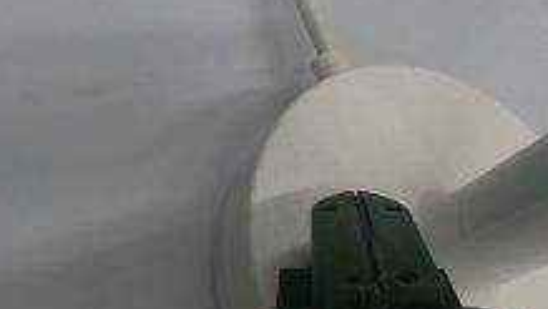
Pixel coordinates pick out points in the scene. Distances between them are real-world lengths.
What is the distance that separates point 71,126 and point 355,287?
0.091 meters

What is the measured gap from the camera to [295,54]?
17.2 centimetres

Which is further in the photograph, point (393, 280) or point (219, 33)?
point (219, 33)

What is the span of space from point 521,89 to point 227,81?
0.387 ft

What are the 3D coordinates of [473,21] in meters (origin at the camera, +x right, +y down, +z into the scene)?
(0.078, -0.052, 0.213)

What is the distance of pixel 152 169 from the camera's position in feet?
0.457

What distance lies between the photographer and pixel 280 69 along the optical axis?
0.550ft

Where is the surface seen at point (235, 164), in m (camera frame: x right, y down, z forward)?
(-0.010, 0.003, 0.148)

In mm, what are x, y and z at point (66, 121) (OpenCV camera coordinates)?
(-50, -8, 137)

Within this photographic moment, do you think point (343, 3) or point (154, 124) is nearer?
point (154, 124)

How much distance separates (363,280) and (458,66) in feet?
0.473

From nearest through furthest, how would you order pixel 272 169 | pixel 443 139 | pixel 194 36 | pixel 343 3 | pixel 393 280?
pixel 393 280 → pixel 272 169 → pixel 443 139 → pixel 194 36 → pixel 343 3

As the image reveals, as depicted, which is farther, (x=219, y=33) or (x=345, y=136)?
(x=219, y=33)

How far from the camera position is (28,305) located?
0.116 metres

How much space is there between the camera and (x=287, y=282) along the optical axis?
87mm

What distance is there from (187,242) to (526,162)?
0.260 ft

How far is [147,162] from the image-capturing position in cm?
14.0

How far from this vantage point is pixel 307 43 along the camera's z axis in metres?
0.176

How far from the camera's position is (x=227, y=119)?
0.153 metres

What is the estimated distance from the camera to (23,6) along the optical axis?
0.147 m

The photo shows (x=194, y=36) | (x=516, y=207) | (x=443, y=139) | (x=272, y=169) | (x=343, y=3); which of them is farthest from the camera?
(x=343, y=3)

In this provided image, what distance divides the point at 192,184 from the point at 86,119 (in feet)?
0.099
